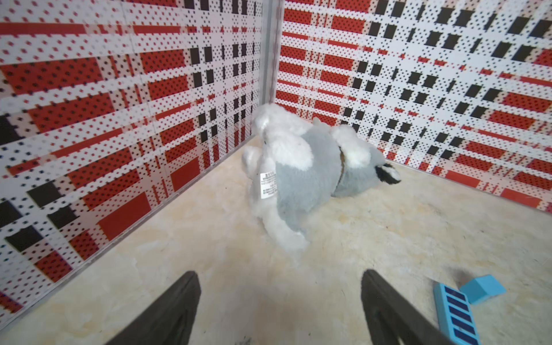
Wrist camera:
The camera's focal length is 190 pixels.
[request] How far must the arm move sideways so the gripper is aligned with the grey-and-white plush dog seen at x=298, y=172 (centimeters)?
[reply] Best guess: 2.3 cm to the right.
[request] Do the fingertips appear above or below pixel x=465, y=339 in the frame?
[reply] In the frame, the fingertips are above pixel x=465, y=339.
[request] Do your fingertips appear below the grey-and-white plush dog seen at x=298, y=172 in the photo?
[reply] Yes.
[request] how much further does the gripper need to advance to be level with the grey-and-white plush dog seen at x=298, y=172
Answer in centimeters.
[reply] It's 13.8 cm.
